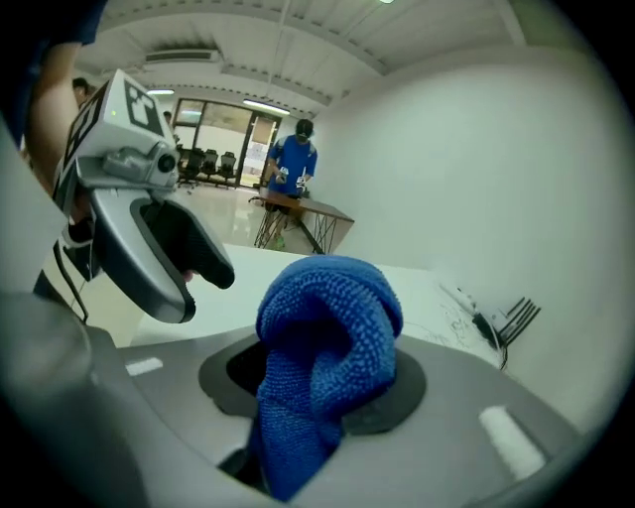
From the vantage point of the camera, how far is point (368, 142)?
1.357 m

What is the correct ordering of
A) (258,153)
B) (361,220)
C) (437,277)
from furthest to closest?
(258,153) → (361,220) → (437,277)

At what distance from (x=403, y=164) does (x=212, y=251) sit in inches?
53.48

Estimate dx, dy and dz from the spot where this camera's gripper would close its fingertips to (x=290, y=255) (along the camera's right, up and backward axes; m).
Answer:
(-0.075, 0.033, -0.359)

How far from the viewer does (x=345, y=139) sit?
173.6 centimetres

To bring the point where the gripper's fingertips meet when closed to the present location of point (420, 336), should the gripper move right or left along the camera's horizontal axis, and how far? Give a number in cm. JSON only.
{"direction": "right", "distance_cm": 26.5}

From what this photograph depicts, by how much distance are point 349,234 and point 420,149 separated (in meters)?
0.992

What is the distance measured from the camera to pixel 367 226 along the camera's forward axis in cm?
131.9

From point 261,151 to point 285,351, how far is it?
15.336ft

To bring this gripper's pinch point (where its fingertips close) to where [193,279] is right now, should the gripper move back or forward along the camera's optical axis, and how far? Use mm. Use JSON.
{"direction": "forward", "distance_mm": 143}

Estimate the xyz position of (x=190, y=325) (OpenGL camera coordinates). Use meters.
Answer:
(-0.191, -0.117, -0.174)

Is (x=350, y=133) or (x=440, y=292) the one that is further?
(x=350, y=133)

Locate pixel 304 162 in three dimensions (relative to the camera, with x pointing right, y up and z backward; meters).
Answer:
(-0.129, 0.918, -1.450)

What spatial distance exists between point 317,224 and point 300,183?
2.571 ft

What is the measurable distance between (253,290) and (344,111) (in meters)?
2.752

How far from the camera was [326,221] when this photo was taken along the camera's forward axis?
193.1cm

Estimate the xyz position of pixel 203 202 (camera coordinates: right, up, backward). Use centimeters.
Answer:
(-213.7, 88.1, -239.4)

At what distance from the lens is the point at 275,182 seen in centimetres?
149.5

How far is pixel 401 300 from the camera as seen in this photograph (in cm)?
42.4

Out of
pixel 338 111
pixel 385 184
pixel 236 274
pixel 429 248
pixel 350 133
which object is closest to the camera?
pixel 236 274

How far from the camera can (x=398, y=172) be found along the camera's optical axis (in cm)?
104.6

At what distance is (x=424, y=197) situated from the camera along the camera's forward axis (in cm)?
85.7

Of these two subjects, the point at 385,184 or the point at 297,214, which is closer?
the point at 385,184

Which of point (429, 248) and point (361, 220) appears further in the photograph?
point (361, 220)

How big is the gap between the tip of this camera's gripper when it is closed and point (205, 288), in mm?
250

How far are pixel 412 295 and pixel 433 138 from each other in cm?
111.2

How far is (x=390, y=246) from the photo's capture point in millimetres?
1086
